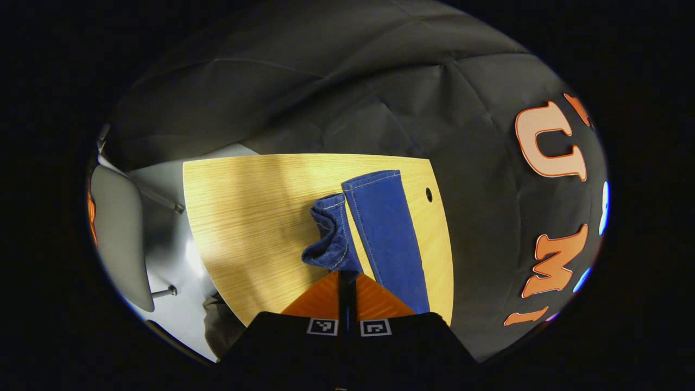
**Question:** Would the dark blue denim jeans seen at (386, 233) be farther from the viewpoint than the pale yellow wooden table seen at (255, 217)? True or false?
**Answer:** true

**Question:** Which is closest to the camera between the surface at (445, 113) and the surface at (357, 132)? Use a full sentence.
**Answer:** For the surface at (445, 113) versus the surface at (357, 132), closer to the camera is the surface at (445, 113).

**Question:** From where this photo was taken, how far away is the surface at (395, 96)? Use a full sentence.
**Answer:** The z-distance from the camera to the surface at (395, 96) is 66.6 cm.

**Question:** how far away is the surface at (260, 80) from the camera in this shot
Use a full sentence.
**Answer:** In this image, the depth of the surface at (260, 80) is roughly 36.9 cm.

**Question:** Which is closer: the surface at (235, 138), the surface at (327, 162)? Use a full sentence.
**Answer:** Between the surface at (235, 138) and the surface at (327, 162), the lens is nearest to the surface at (327, 162).

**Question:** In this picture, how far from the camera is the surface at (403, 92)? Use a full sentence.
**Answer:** Seen from the camera, the surface at (403, 92) lies at a depth of 62.6 cm.

